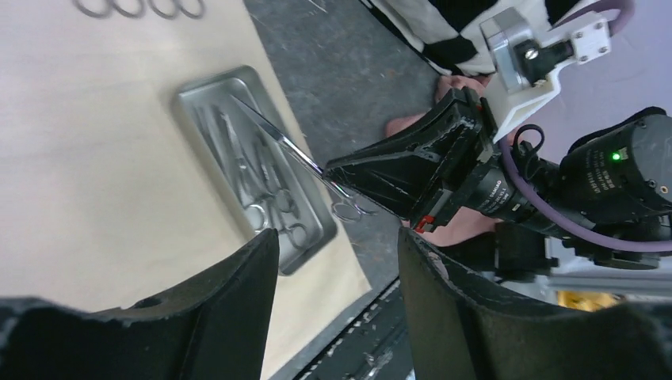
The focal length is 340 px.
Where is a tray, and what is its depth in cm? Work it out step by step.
Position in the image: (211, 111)
Endpoints: (207, 78), (306, 260)
Size in pixels = sqrt((306 - 207)**2 + (260 - 78)**2) = 207 px
Actual size ~ 21.1 cm
Depth = focal length * actual size / size in pixels = 340 * 21.1 / 207 = 34.7 cm
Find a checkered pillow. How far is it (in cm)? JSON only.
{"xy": [435, 24], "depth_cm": 50.3}
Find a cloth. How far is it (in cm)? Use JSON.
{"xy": [117, 221], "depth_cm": 26.9}
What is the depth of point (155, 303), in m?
0.071
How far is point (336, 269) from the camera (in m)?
0.401
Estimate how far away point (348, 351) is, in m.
0.401
